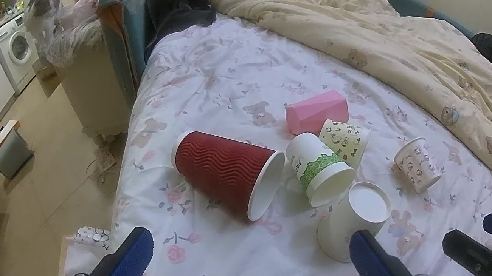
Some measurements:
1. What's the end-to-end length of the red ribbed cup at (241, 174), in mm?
140 mm
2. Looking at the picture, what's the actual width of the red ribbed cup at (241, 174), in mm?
70 mm
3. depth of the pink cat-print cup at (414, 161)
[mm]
302 mm
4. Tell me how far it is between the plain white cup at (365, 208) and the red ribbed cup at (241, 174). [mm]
132 mm
